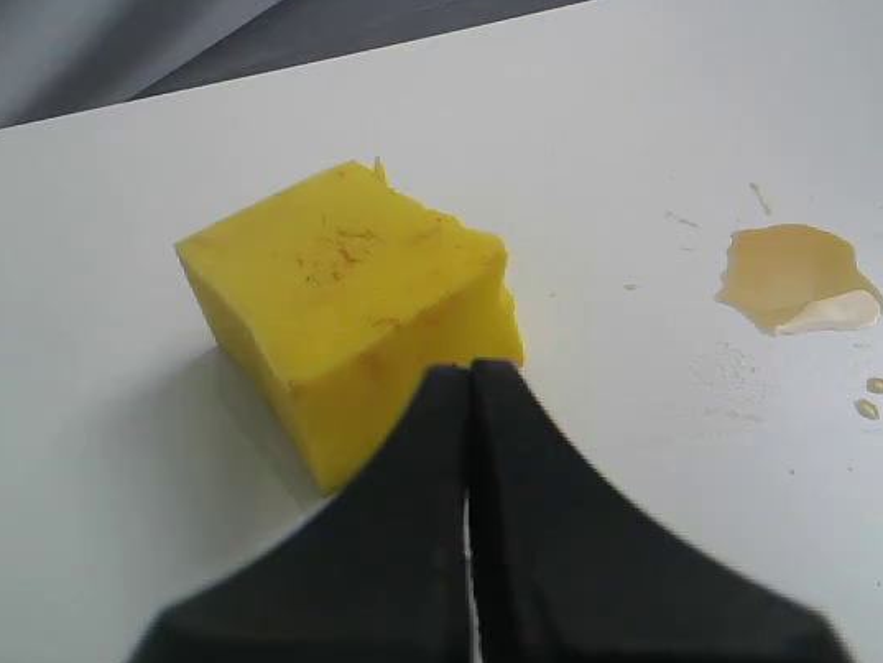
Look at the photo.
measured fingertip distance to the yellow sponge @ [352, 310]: 193 mm
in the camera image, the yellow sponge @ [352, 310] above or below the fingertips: above
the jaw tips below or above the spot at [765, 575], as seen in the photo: above
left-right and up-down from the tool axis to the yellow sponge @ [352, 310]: left by 43 mm, then down by 62 mm
